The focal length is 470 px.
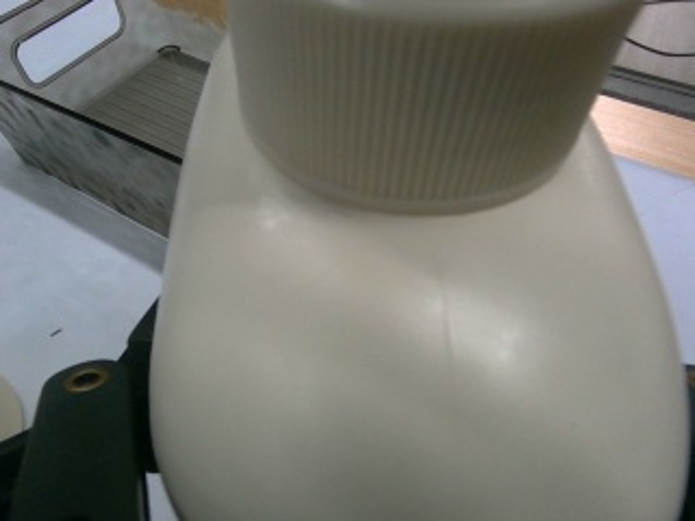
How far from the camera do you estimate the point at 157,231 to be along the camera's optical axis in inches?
10.26

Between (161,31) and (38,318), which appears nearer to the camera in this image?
(38,318)

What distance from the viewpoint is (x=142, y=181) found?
0.222 metres

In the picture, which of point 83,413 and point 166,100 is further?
point 166,100

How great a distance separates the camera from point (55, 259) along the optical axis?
0.253 meters

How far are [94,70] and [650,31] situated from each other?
1839mm

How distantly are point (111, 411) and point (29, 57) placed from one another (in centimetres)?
40.6

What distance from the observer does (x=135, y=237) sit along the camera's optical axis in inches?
10.36

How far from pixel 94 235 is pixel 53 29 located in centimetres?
23.8

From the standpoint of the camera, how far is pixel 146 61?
1.172 feet

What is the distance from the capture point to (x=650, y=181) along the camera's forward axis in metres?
0.304

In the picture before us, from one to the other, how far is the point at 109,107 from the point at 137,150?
6.35 inches

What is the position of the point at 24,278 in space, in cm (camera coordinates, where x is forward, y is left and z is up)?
(24.5, 17.5, -1.0)

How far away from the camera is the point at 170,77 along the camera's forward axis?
1.146 ft

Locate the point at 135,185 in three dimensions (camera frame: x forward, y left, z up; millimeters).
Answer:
(229, 106, 37)

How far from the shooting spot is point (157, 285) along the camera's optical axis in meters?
0.246

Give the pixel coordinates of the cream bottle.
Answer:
[405,359]

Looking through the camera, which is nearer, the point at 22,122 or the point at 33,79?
the point at 22,122
